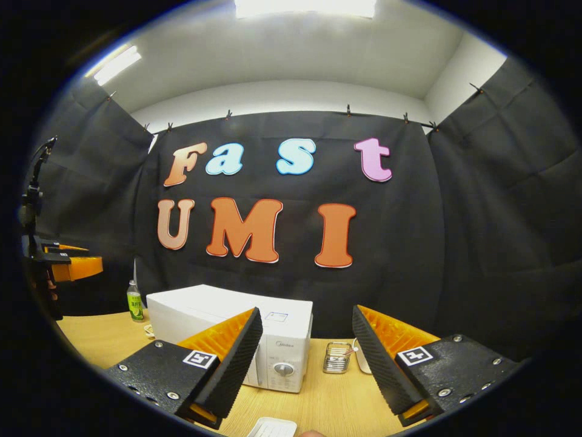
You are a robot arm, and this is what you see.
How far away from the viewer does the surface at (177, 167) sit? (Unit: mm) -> 959
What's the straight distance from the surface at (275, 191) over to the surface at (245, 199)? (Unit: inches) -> 5.6
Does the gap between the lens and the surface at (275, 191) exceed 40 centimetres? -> Yes.
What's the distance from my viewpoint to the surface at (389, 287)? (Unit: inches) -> 26.7
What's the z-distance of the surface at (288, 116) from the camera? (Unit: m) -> 0.972
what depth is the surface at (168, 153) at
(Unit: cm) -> 101.9
